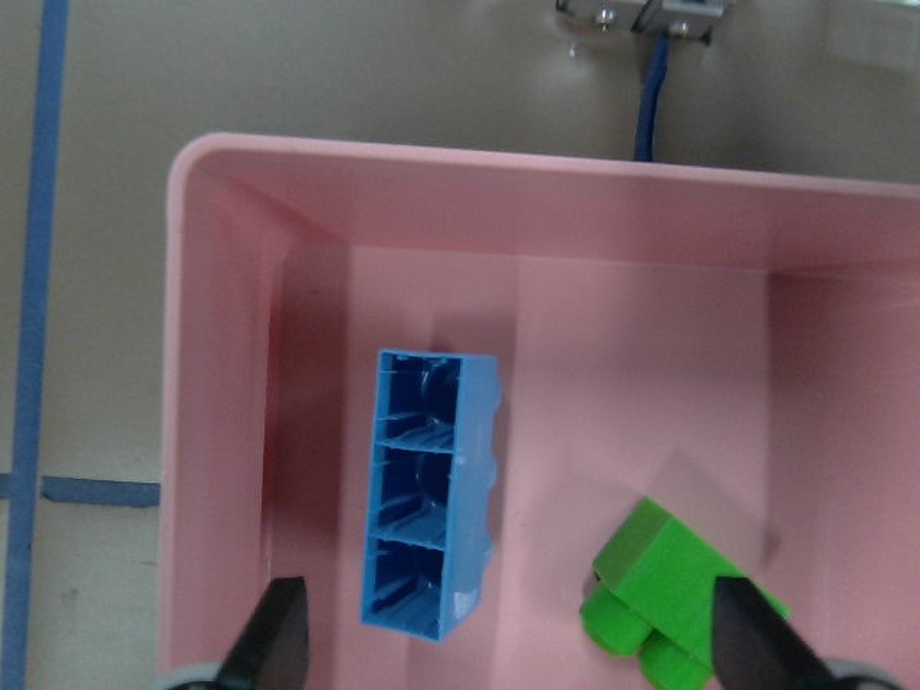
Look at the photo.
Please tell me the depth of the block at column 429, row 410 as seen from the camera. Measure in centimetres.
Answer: 26.3cm
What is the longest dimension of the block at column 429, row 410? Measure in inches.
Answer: 4.0in
